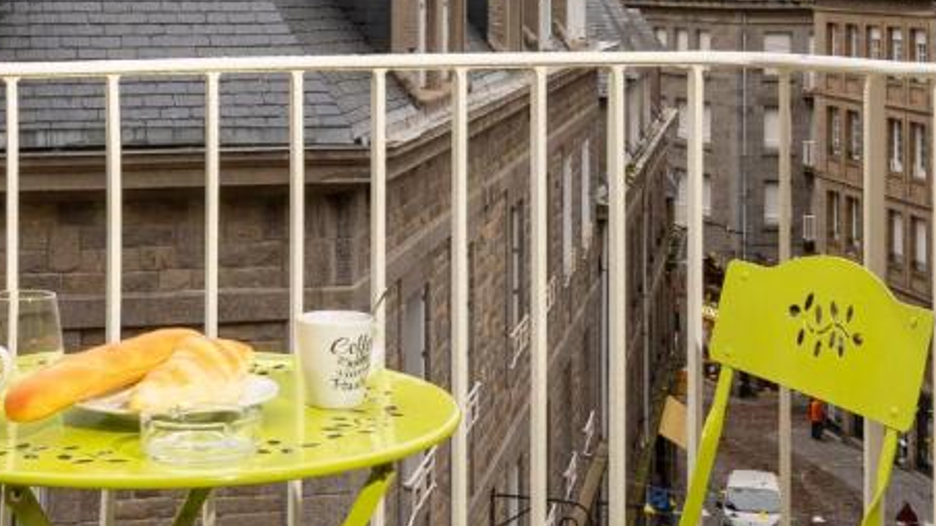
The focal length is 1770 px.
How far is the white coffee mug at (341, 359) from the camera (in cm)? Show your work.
Edges: (335, 309), (335, 410)
True size ≈ 14.8 cm
Size in pixels = 410 - 309 = 101 px
Depth = focal length × true size / size in pixels = 1770 × 14.8 / 101 = 259.4 cm
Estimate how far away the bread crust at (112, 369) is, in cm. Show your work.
Edges: (2, 406), (196, 335)
True size ≈ 28.6 cm
Size in pixels = √((196 - 2)² + (406 - 335)²) = 207 px
Depth = focal length × true size / size in pixels = 1770 × 28.6 / 207 = 244.6 cm
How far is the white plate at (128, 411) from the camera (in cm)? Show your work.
Edges: (79, 414), (279, 387)
True size ≈ 28.6 cm
Size in pixels = √((279 - 79)² + (414 - 387)²) = 202 px
Depth = focal length × true size / size in pixels = 1770 × 28.6 / 202 = 250.6 cm
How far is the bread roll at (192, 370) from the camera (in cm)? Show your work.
Edges: (132, 389), (251, 378)
True size ≈ 16.1 cm
Size in pixels = √((251 - 132)² + (389 - 378)²) = 120 px
Depth = focal length × true size / size in pixels = 1770 × 16.1 / 120 = 237.5 cm
